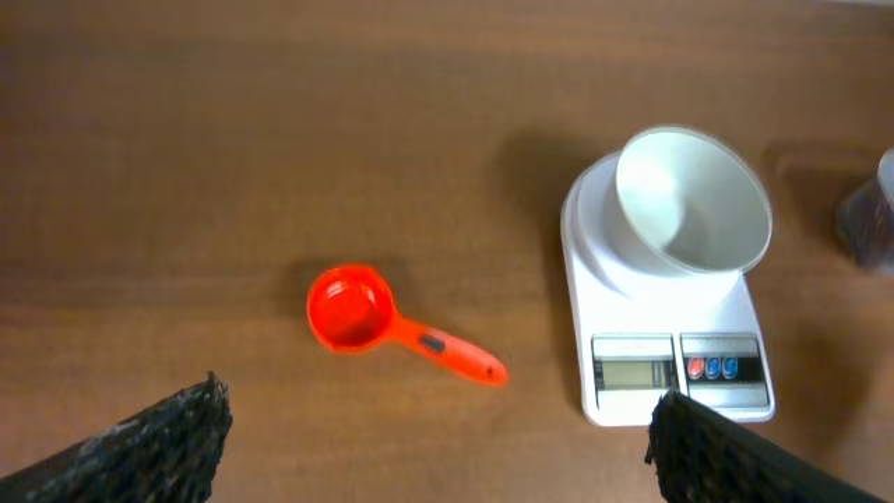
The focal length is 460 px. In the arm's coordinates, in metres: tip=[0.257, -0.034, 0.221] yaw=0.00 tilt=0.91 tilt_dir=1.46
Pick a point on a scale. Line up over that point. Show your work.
Scale: at (665, 329)
Spot straight below the gripper: (397, 450)
Error right in the image ≈ 0.200 m
Error up in the image ≈ 0.086 m
Image right, in the arm's axes = (cos(yaw), sin(yaw)) = (cos(0.00), sin(0.00)) = (1.000, 0.000)
Image up, in the arm's axes = (-sin(yaw), cos(yaw)) = (0.000, 1.000)
Move = error right × image right + error up × image up = 0.200 × (1.000, 0.000) + 0.086 × (0.000, 1.000) = (0.200, 0.086) m
New position = tip + move = (0.257, -0.034) + (0.200, 0.086) = (0.457, 0.052) m
Distance to move = √(0.200² + 0.086²) = 0.218 m
Lined up before the move (within 0.02 m)? 0.218 ≥ 0.02, so no
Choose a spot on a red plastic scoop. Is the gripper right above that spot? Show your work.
Red plastic scoop: at (355, 319)
Spot straight below the gripper: (397, 450)
Error right in the image ≈ -0.035 m
Error up in the image ≈ 0.086 m
Image right, in the arm's axes = (cos(yaw), sin(yaw)) = (cos(0.00), sin(0.00)) = (1.000, 0.000)
Image up, in the arm's axes = (-sin(yaw), cos(yaw)) = (0.000, 1.000)
Move = error right × image right + error up × image up = -0.035 × (1.000, 0.000) + 0.086 × (0.000, 1.000) = (-0.035, 0.086) m
New position = tip + move = (0.257, -0.034) + (-0.035, 0.086) = (0.222, 0.052) m
Distance to move = √((-0.035)² + 0.086²) = 0.093 m
Lined up (within 0.02 m)? 0.093 ≥ 0.02, so no
